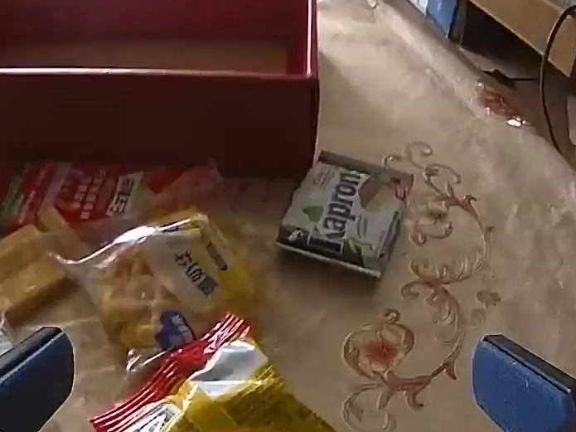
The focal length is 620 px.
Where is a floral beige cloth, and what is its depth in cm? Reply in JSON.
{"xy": [443, 325], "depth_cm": 28.8}
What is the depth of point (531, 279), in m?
0.31
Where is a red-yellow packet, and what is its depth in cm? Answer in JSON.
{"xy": [244, 424], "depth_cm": 21.8}
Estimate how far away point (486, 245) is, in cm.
32.8
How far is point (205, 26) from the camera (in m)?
0.48
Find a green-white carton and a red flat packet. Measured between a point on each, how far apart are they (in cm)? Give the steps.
Green-white carton: pixel (344, 212), depth ≈ 32.3 cm
Red flat packet: pixel (97, 196), depth ≈ 33.7 cm
Gap in the image plane ≈ 13.6 cm
Depth gap = 33.7 - 32.3 = 1.4 cm
Straight-line distance = sqrt(gap in the image plane^2 + depth gap^2) = sqrt(13.6^2 + 1.4^2) = 13.7 cm
